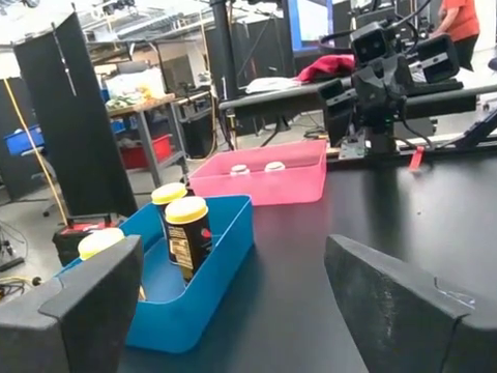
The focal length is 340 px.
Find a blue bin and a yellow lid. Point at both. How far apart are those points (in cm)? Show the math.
Blue bin: pixel (177, 310), depth ≈ 30.6 cm
Yellow lid: pixel (186, 210), depth ≈ 39.0 cm
Gap in the image plane ≈ 8.6 cm
Depth gap = 39.0 - 30.6 = 8.4 cm
Total distance = √(gap in the image plane² + depth gap²) = √(8.6² + 8.4²) = 12.0 cm
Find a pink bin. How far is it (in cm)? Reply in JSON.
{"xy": [290, 185], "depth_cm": 59.3}
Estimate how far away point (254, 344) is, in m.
0.322
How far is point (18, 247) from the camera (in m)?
3.264
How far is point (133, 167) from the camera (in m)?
3.475
